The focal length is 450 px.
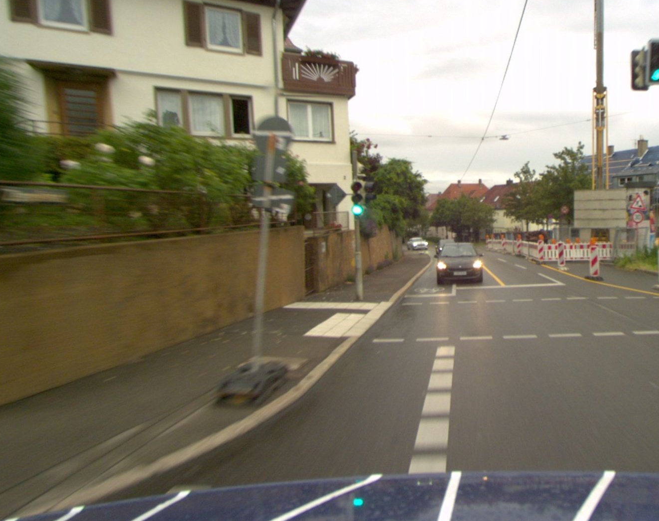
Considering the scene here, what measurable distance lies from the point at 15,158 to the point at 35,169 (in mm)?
257

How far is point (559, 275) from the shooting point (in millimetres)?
18679

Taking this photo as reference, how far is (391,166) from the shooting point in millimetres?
31742

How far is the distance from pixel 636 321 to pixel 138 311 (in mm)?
8171

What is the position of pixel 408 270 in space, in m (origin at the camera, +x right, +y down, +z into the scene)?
(4.10, 0.52, 22.64)

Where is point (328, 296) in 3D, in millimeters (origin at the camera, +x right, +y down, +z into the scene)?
(144, 1040, 13941)

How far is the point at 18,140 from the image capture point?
5.53 metres

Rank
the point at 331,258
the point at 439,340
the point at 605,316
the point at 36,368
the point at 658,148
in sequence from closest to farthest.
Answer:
the point at 36,368 < the point at 439,340 < the point at 605,316 < the point at 331,258 < the point at 658,148

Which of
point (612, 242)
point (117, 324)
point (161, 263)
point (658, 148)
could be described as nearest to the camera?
point (117, 324)

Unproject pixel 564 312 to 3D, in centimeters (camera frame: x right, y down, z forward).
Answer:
(521, 118, 916)

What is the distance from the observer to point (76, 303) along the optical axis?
570cm

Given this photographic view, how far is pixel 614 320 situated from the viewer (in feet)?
25.6

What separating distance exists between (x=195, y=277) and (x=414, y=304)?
20.0 ft

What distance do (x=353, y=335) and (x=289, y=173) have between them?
440cm

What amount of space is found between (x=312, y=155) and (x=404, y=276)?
6.31 metres

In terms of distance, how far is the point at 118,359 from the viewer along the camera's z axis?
629 cm

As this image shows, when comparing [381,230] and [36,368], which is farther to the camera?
[381,230]

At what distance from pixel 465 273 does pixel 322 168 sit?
6520 mm

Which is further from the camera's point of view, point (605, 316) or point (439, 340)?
point (605, 316)

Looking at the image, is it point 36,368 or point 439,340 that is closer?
point 36,368

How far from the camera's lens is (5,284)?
16.4 ft

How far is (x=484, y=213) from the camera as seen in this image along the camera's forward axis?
58711mm

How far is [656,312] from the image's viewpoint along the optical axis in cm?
828
